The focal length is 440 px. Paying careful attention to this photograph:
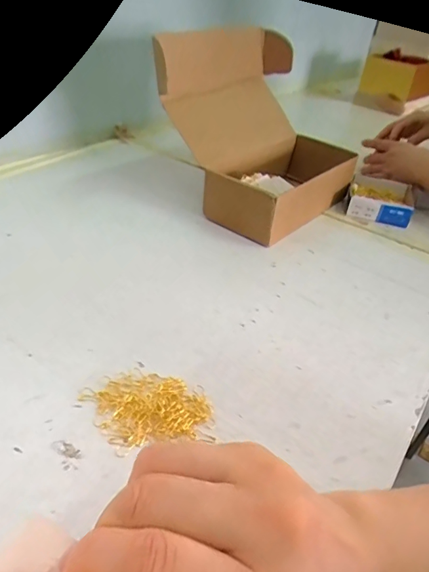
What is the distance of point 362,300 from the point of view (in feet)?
1.762

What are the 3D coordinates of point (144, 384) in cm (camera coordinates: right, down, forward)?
(-6.2, 8.7, 39.3)

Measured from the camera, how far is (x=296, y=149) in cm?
80.0

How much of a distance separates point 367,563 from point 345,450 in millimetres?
195

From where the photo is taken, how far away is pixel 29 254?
54.9 cm

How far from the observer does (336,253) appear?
0.605 metres

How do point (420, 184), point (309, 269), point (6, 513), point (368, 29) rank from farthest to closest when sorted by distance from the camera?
point (368, 29)
point (420, 184)
point (309, 269)
point (6, 513)

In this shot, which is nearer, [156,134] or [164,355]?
[164,355]

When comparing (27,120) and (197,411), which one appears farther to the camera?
(27,120)

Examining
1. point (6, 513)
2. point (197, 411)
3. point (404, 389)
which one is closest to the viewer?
point (6, 513)

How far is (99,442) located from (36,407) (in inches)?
2.53

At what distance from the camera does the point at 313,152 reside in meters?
0.778

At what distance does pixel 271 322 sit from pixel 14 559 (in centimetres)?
30.6

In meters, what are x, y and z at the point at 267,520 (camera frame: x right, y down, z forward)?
(0.016, 0.072, 0.137)

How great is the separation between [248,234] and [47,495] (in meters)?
0.424

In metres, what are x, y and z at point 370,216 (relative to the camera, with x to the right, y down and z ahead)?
(0.244, -0.109, 0.698)

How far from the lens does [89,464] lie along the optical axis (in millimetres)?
328

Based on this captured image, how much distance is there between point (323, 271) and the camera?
0.582 meters

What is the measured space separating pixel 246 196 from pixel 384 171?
1.156 feet

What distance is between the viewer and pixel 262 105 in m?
0.738

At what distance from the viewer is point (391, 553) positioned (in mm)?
180

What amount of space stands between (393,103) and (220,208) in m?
0.986

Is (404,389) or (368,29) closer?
(404,389)
